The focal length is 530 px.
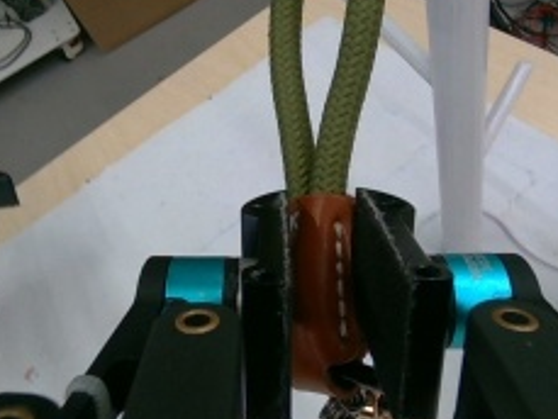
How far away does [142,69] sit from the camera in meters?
1.739

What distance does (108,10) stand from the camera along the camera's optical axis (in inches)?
68.84

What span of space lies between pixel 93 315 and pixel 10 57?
5.875 feet

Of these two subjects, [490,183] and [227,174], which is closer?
[490,183]

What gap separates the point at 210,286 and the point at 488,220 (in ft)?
0.857

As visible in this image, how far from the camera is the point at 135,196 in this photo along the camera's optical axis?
16.60 inches

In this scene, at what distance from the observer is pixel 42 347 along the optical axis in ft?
1.187

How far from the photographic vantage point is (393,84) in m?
0.411

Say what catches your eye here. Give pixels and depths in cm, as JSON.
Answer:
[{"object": "keychain", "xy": [325, 291], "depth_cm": 9.4}]

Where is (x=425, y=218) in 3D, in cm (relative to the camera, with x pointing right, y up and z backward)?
(9.1, -0.5, -33.4)

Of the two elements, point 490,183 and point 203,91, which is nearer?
point 490,183

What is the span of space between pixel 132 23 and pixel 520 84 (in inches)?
70.43

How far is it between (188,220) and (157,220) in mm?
27

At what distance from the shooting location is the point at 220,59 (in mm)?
529

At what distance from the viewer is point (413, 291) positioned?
2.89 inches

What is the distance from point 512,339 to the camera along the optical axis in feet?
0.211

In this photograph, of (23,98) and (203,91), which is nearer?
(203,91)

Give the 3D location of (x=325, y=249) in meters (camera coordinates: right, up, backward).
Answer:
(0.008, -0.007, -0.096)
